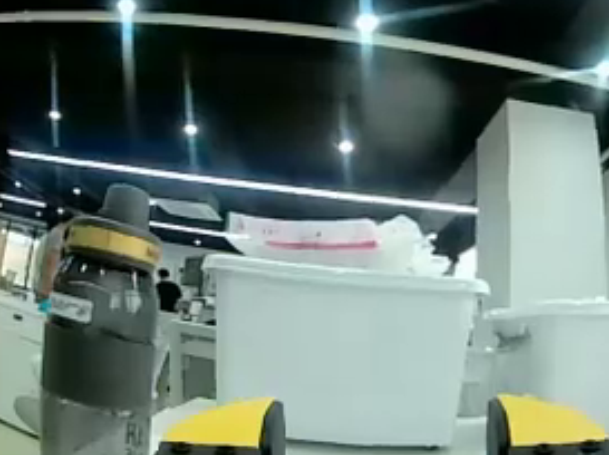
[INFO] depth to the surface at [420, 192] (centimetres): 522
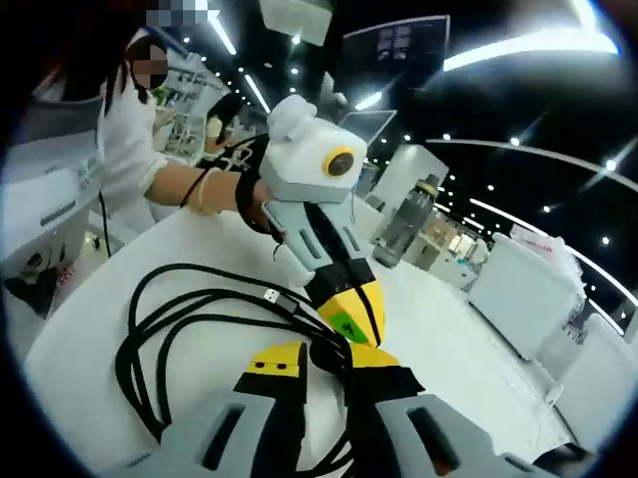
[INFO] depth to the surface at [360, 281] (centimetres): 16
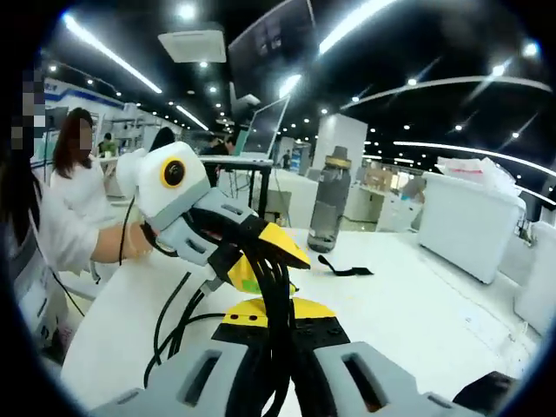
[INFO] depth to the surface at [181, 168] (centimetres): 14
